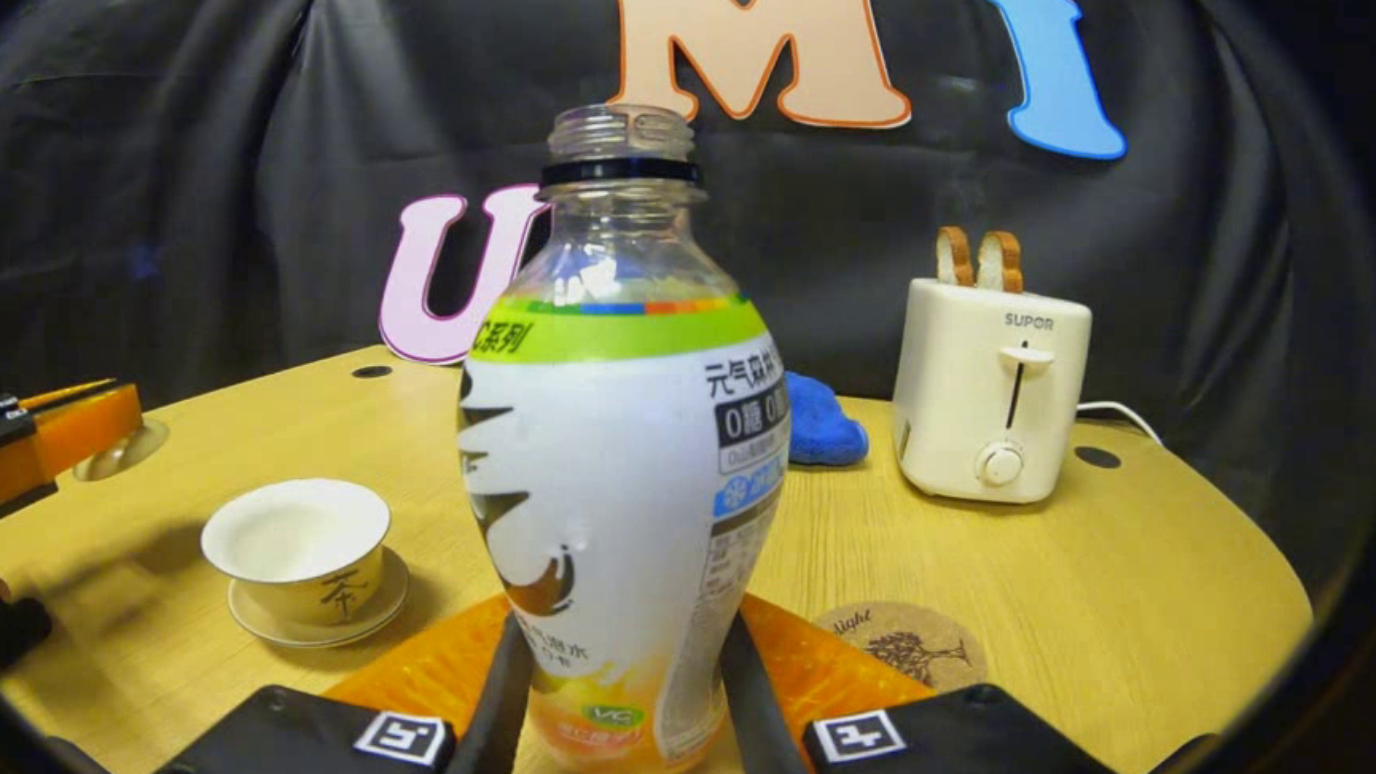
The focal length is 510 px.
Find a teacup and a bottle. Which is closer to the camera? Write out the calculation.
Teacup: pixel (293, 539), depth ~ 20.1 cm
Bottle: pixel (626, 422), depth ~ 7.4 cm
Depths: 7.4 < 20.1
Closer: bottle
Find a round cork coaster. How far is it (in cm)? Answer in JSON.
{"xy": [910, 637], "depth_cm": 19.3}
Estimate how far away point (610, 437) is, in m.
0.073
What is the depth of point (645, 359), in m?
0.075
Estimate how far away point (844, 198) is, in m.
0.547
